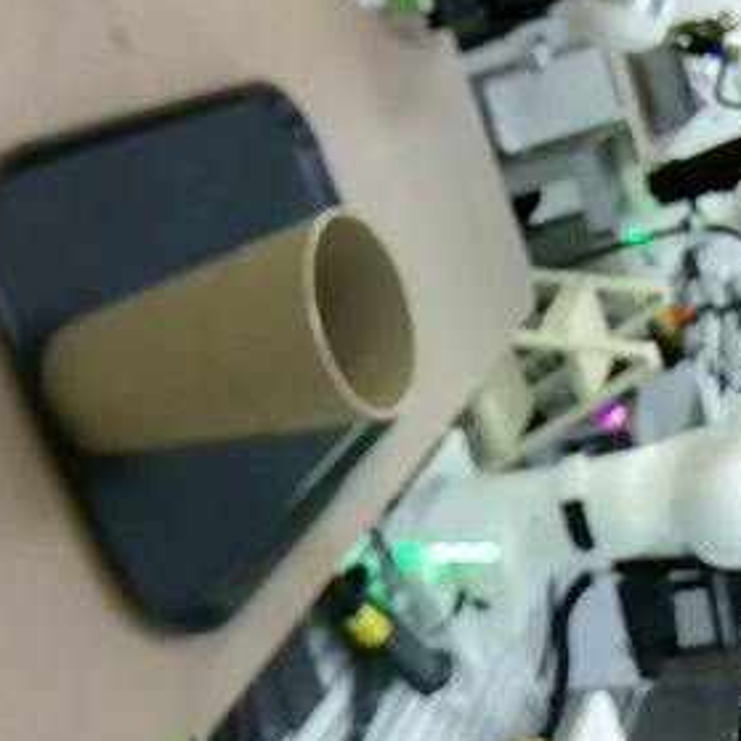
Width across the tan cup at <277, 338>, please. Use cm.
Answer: About 7.3cm, judging by the image.
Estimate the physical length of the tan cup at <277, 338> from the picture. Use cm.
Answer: Around 16.9cm long.
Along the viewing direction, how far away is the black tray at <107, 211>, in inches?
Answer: That's 19.2in.
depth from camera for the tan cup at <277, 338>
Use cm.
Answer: Close to 35.6cm.
